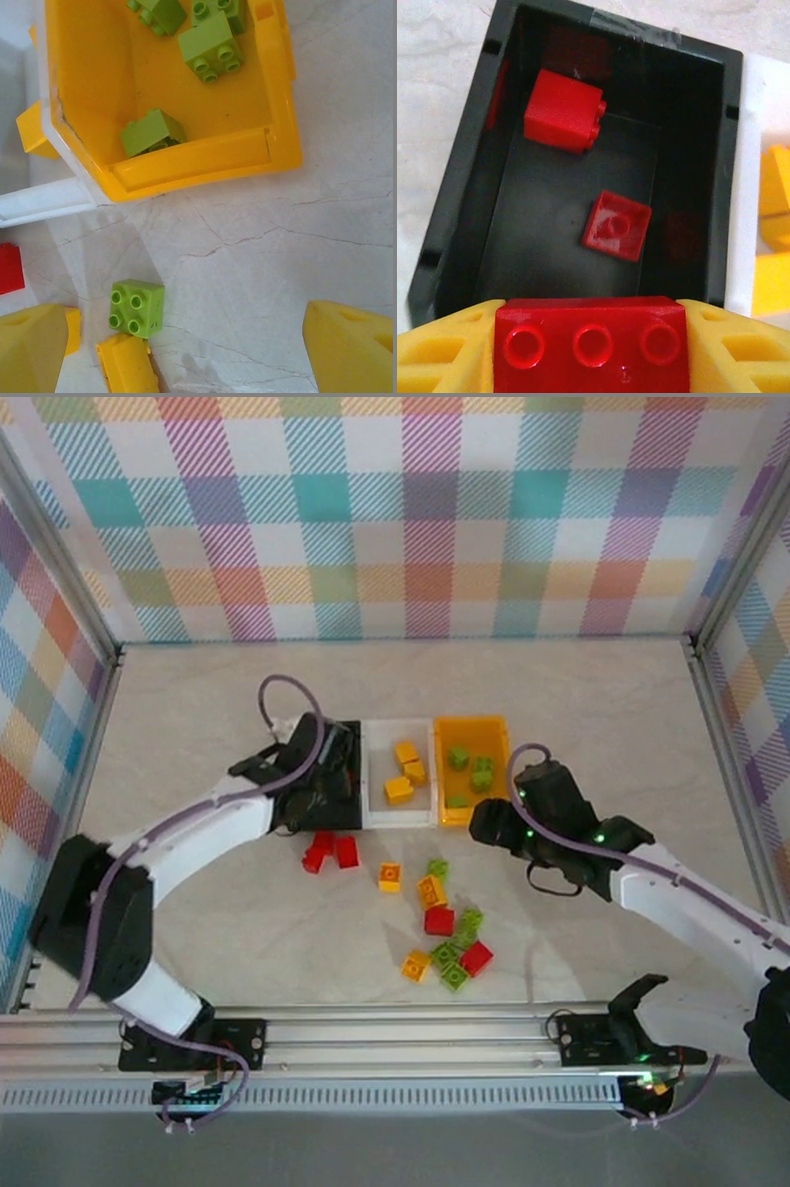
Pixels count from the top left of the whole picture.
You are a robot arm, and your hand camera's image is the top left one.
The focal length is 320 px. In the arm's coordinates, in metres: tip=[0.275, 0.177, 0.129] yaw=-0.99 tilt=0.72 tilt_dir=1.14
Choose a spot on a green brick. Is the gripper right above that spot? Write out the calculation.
Green brick: at (136, 308)
Going straight down, the gripper lands at: (264, 277)
Error right in the picture ≈ -0.076 m
Error up in the picture ≈ -0.019 m
Picture right, in the arm's axes = (cos(yaw), sin(yaw)) = (cos(-0.99), sin(-0.99)) = (0.549, -0.836)
Picture up, in the arm's axes = (-sin(yaw), cos(yaw)) = (0.836, 0.549)
Move = error right × picture right + error up × picture up = -0.076 × (0.549, -0.836) + (-0.019) × (0.836, 0.549) = (-0.058, 0.053) m
Goal = tip + move = (0.275, 0.177) + (-0.058, 0.053) = (0.217, 0.230) m
Distance to move = √((-0.058)² + 0.053²) = 0.079 m
Lined up (within 0.02 m)? 0.079 ≥ 0.02, so no
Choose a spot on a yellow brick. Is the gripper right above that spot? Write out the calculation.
Yellow brick: at (127, 367)
Going straight down, the gripper lands at: (264, 277)
Error right in the picture ≈ -0.084 m
Error up in the picture ≈ -0.056 m
Picture right, in the arm's axes = (cos(yaw), sin(yaw)) = (cos(-0.99), sin(-0.99)) = (0.549, -0.836)
Picture up, in the arm's axes = (-sin(yaw), cos(yaw)) = (0.836, 0.549)
Move = error right × picture right + error up × picture up = -0.084 × (0.549, -0.836) + (-0.056) × (0.836, 0.549) = (-0.093, 0.039) m
Goal = tip + move = (0.275, 0.177) + (-0.093, 0.039) = (0.182, 0.216) m
Distance to move = √((-0.093)² + 0.039²) = 0.101 m
Lined up (within 0.02 m)? 0.101 ≥ 0.02, so no
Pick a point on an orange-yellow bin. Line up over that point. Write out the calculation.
Orange-yellow bin: at (199, 160)
Going straight down, the gripper lands at: (264, 277)
Error right in the picture ≈ -0.024 m
Error up in the picture ≈ 0.067 m
Picture right, in the arm's axes = (cos(yaw), sin(yaw)) = (cos(-0.99), sin(-0.99)) = (0.549, -0.836)
Picture up, in the arm's axes = (-sin(yaw), cos(yaw)) = (0.836, 0.549)
Move = error right × picture right + error up × picture up = -0.024 × (0.549, -0.836) + 0.067 × (0.836, 0.549) = (0.043, 0.057) m
Goal = tip + move = (0.275, 0.177) + (0.043, 0.057) = (0.318, 0.234) m
Distance to move = √(0.043² + 0.057²) = 0.071 m
Lined up to begin with (within 0.02 m)? 0.071 ≥ 0.02, so no
